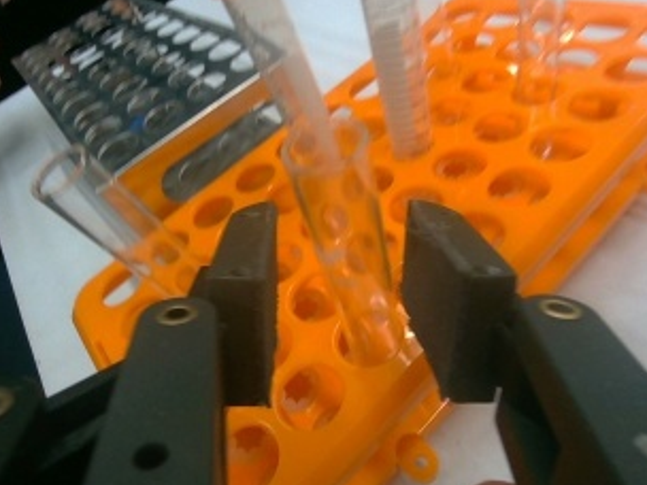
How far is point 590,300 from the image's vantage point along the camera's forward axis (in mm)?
166

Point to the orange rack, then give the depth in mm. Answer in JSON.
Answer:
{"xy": [603, 126], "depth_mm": 152}

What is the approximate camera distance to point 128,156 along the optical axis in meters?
0.182

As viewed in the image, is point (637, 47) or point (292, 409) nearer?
point (292, 409)

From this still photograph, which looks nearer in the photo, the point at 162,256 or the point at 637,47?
the point at 162,256

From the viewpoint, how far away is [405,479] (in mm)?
143

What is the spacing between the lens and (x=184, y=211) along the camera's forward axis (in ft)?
0.620

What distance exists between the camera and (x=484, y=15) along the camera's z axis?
221 millimetres

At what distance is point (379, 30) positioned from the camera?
5.51 inches

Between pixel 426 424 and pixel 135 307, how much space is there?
10.6 cm

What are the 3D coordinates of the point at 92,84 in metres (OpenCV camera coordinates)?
(-0.125, -0.086, 0.245)

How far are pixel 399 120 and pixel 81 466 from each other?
13.7 cm

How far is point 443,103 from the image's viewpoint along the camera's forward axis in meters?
0.187

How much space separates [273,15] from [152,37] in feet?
0.534

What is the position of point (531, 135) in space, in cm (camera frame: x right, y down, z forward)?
(7.0, -3.6, 15.9)

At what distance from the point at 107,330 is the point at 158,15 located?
8.61 inches

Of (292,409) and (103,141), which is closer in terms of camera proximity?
(292,409)

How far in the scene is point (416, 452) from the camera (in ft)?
0.439
